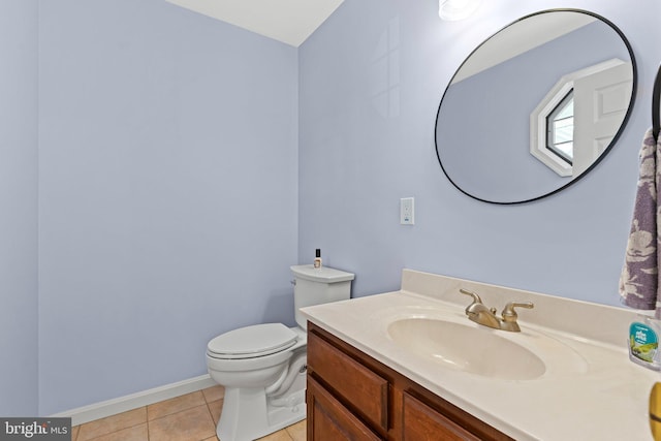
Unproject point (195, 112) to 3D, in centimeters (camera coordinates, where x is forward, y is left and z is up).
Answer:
(192, 87, 70)

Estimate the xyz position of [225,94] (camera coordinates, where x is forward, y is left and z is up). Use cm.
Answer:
(202, 71, 86)

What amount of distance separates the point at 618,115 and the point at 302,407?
1883 millimetres

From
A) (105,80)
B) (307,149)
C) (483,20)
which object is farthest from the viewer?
(307,149)

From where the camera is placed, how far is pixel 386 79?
1477mm

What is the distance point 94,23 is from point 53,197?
98cm

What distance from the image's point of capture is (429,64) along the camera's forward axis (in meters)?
1.27

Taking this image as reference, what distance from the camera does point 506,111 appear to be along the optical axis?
102 cm

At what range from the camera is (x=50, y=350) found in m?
1.54

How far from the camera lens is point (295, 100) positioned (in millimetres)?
2291

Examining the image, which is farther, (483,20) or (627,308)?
(483,20)

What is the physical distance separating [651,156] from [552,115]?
0.39m

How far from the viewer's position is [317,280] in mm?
1646

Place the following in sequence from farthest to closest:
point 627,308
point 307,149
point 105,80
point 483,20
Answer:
1. point 307,149
2. point 105,80
3. point 483,20
4. point 627,308

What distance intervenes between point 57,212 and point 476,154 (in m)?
2.03

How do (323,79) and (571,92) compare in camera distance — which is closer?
(571,92)

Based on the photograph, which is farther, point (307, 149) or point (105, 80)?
point (307, 149)

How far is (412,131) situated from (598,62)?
2.13 ft

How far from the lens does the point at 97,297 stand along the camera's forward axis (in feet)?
5.41

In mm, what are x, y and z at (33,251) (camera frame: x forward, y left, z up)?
(1425, 1430, -149)

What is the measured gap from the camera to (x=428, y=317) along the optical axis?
3.30 ft

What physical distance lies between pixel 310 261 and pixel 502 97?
1.52 metres

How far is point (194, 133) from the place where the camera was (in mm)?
1918
